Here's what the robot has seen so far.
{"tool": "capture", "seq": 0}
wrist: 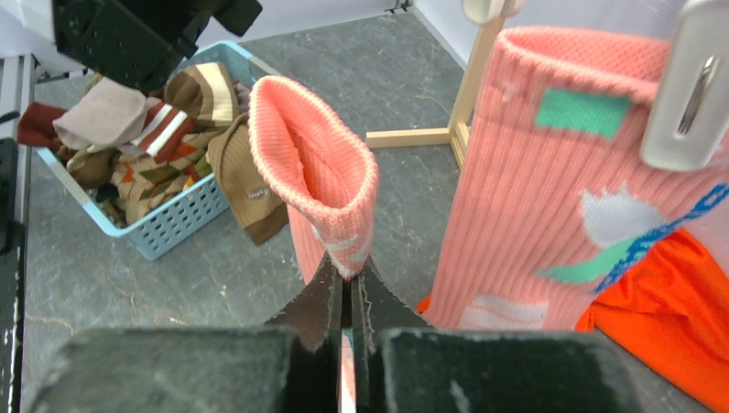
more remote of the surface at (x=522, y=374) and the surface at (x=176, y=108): surface at (x=176, y=108)
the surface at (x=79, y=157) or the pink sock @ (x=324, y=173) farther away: surface at (x=79, y=157)
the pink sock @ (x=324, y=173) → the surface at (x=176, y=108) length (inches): 15.4
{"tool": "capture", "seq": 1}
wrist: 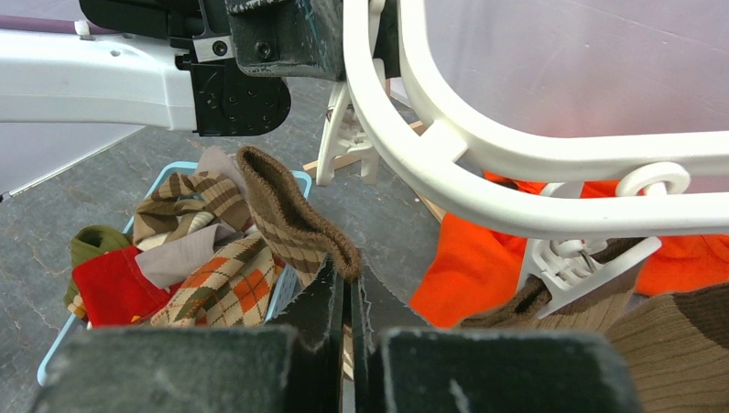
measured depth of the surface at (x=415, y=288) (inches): 19.6
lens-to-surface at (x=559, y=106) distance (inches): 21.2
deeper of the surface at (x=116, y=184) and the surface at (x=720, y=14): surface at (x=116, y=184)
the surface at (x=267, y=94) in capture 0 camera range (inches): 5.2
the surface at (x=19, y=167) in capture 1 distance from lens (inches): 26.8
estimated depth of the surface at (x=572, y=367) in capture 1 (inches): 1.3
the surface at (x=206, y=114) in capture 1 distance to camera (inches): 10.5
